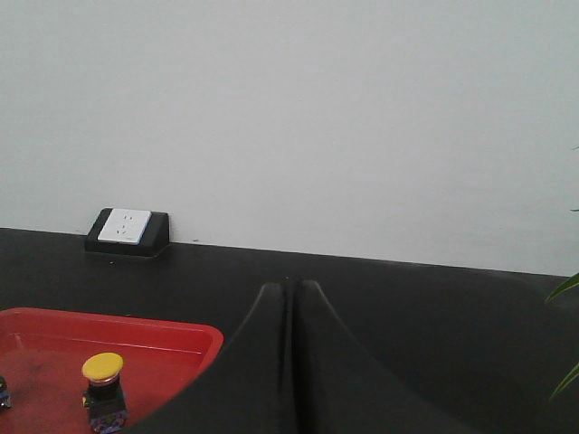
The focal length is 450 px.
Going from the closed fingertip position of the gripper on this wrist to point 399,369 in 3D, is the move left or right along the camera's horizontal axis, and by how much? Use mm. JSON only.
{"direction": "right", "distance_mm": 144}

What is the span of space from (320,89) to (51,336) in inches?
23.62

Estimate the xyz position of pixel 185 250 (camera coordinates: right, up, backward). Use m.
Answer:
(-0.217, -0.097, -0.954)

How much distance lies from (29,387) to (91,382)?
0.465 feet

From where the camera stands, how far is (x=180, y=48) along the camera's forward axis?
2.825ft

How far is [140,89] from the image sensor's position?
0.90 m

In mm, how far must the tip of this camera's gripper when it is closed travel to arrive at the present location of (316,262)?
800

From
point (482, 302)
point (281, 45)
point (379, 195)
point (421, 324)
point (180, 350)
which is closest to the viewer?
point (180, 350)

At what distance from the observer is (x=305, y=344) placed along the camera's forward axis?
0.299 ft

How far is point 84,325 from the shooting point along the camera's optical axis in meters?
0.62

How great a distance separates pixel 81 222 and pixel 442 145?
2.583 feet

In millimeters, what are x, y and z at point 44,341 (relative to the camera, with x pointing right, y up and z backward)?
(-332, -187, -621)

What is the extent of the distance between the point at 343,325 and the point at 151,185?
92.9 centimetres

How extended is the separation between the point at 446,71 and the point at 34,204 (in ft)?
2.98

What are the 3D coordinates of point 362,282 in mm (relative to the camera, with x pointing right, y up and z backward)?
(135, -145, -831)

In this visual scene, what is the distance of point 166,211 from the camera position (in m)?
0.98

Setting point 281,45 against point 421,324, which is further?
point 281,45

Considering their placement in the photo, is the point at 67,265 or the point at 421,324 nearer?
the point at 421,324

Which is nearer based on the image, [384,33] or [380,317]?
[380,317]

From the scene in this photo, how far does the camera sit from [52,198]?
39.83 inches

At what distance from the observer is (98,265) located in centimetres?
87.1

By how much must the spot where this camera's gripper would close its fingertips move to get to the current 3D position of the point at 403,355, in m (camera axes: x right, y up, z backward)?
(0.156, -0.178, -0.500)

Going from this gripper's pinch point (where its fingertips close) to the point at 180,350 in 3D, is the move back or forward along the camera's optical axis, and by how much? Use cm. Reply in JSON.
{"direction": "forward", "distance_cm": 48.9}

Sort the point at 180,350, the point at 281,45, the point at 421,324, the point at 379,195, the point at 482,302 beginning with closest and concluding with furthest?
the point at 180,350 < the point at 421,324 < the point at 482,302 < the point at 281,45 < the point at 379,195

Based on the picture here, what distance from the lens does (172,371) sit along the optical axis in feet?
1.88

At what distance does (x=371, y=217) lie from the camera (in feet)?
3.02

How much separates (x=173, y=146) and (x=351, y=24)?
1.386ft
